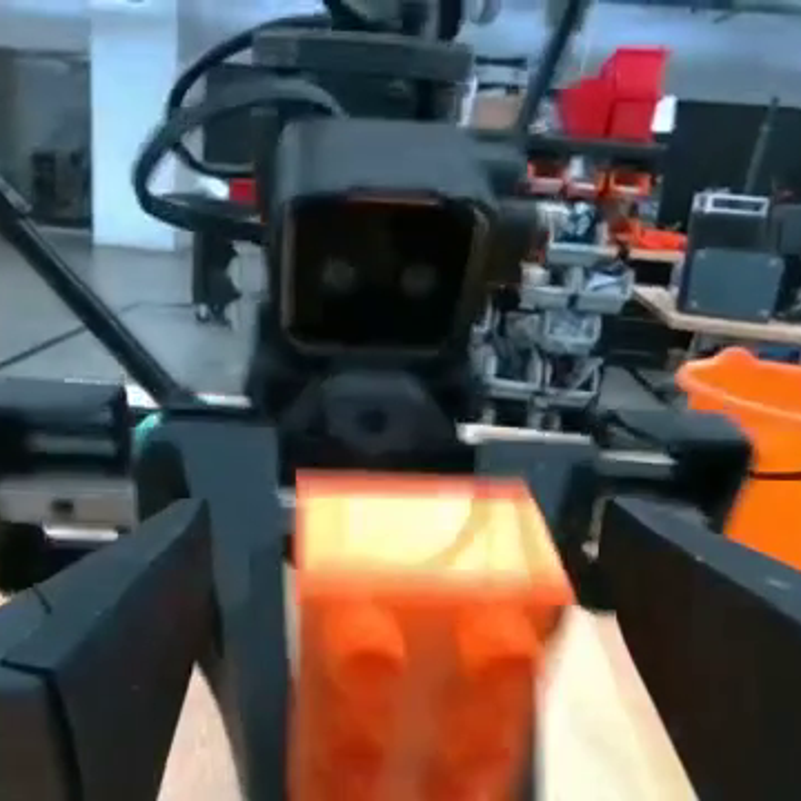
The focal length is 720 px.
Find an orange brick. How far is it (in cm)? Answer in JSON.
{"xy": [432, 581], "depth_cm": 9.2}
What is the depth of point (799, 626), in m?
0.066
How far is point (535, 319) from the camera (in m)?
2.176
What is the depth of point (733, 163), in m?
3.901
